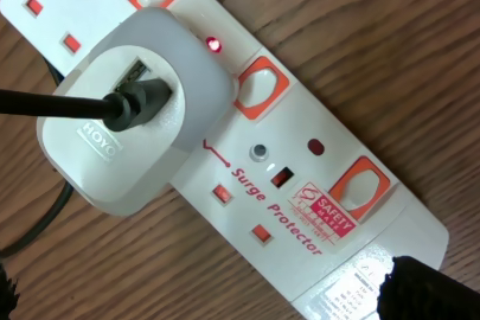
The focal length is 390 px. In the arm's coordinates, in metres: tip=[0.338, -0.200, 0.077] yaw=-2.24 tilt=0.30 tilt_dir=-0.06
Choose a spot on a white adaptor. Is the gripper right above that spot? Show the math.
White adaptor: pixel (258, 157)
Where the gripper would land: (230, 195)
Offset right in the picture ≈ 0.011 m
Offset up in the picture ≈ 0.017 m
Picture right, in the arm's axes = (cos(yaw), sin(yaw)) = (cos(-2.24), sin(-2.24)) = (-0.620, -0.784)
Picture up, in the arm's axes = (-sin(yaw), cos(yaw)) = (0.784, -0.620)
Move = offset right · picture right + offset up · picture up = 0.011 · (-0.620, -0.784) + 0.017 · (0.784, -0.620) = (0.007, -0.019) m
Target = tip + move = (0.338, -0.200) + (0.007, -0.019) = (0.345, -0.219) m
Distance to move = √(0.007² + (-0.019)²) = 0.02025 m
Lined up (within 0.02 m)? 0.02025 ≥ 0.02, so no
